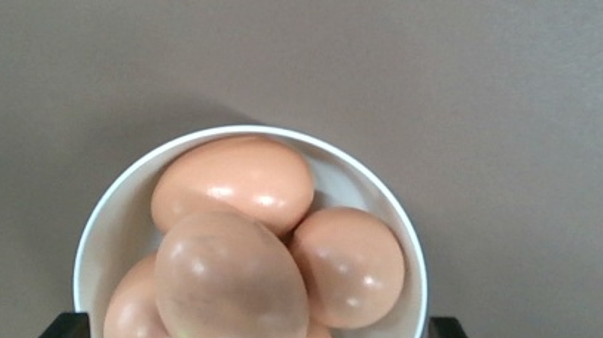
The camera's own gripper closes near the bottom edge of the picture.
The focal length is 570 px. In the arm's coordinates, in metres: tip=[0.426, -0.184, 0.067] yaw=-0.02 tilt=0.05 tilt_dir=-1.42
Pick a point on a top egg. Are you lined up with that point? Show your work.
Top egg: at (229, 297)
Going straight down, the gripper lands at: (264, 328)
Error right in the image ≈ -0.009 m
Error up in the image ≈ 0.011 m
Image right, in the arm's axes = (cos(yaw), sin(yaw)) = (cos(-0.02), sin(-0.02)) = (1.000, -0.020)
Image up, in the arm's axes = (-sin(yaw), cos(yaw)) = (0.020, 1.000)
Move = error right · image right + error up · image up = -0.009 · (1.000, -0.020) + 0.011 · (0.020, 1.000) = (-0.009, 0.011) m
Goal = tip + move = (0.426, -0.184) + (-0.009, 0.011) = (0.417, -0.173) m
Distance to move = √((-0.009)² + 0.011²) = 0.014 m
Lined up (within 0.02 m)? 0.014 < 0.02, so yes
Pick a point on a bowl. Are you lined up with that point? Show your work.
Bowl: at (107, 253)
Going straight down, the gripper lands at: (264, 328)
Error right in the image ≈ -0.056 m
Error up in the image ≈ 0.008 m
Image right, in the arm's axes = (cos(yaw), sin(yaw)) = (cos(-0.02), sin(-0.02)) = (1.000, -0.020)
Image up, in the arm's axes = (-sin(yaw), cos(yaw)) = (0.020, 1.000)
Move = error right · image right + error up · image up = -0.056 · (1.000, -0.020) + 0.008 · (0.020, 1.000) = (-0.056, 0.009) m
Goal = tip + move = (0.426, -0.184) + (-0.056, 0.009) = (0.370, -0.175) m
Distance to move = √((-0.056)² + 0.009²) = 0.057 m
Lined up (within 0.02 m)? 0.057 ≥ 0.02, so no
